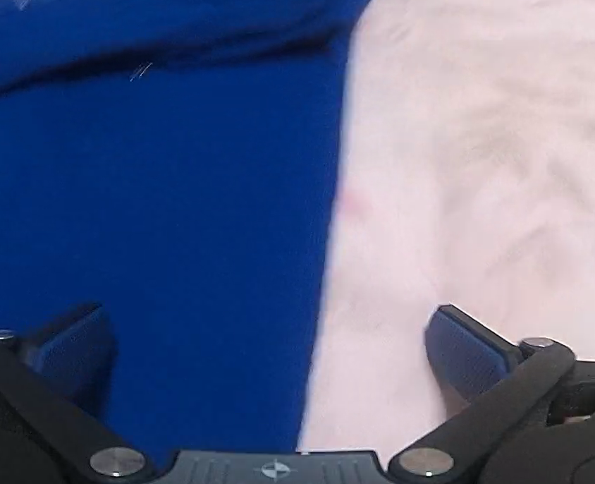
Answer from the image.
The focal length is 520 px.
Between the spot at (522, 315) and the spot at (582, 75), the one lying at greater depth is the spot at (582, 75).
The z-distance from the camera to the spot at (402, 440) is 13.2 cm.
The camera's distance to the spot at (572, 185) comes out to 17.2 cm.
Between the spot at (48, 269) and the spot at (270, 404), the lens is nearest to the spot at (270, 404).
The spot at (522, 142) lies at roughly 18.9 cm from the camera.
